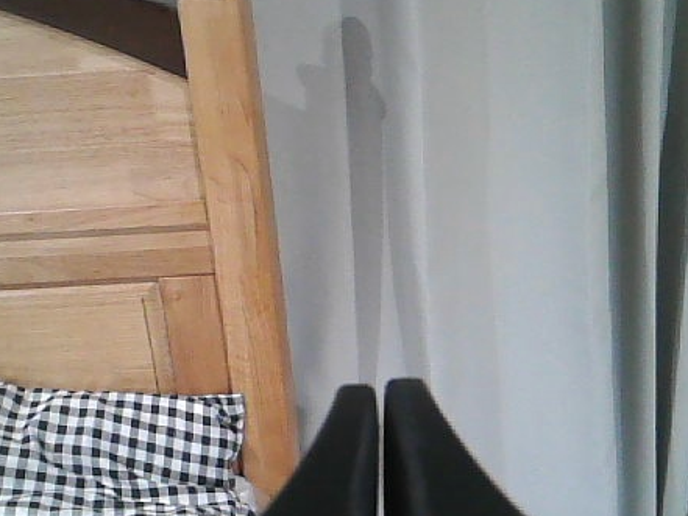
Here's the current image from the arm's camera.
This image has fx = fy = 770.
distance from camera to the point at (368, 228)	97.2 cm
deeper object, the point at (92, 44) vs the point at (275, 488)	The point at (275, 488)
distance from the point at (386, 98) to the point at (609, 275)	34.3 cm
the point at (21, 413) z-depth	88.6 cm
